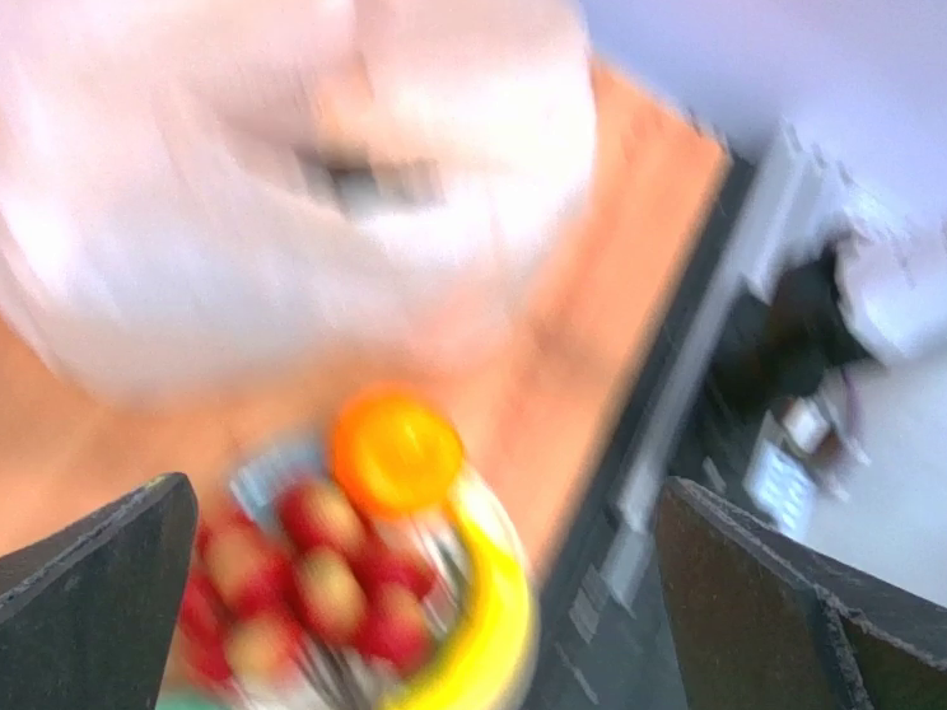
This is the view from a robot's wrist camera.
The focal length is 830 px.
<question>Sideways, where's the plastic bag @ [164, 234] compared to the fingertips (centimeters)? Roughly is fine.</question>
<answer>11 cm left.</answer>
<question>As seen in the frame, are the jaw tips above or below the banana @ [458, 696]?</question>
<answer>Above.</answer>
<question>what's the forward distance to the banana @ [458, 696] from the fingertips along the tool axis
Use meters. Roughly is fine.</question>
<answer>0.09 m.</answer>
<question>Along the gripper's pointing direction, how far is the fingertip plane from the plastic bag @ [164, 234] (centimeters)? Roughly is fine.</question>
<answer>19 cm.</answer>
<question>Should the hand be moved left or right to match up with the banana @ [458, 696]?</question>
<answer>Right.</answer>
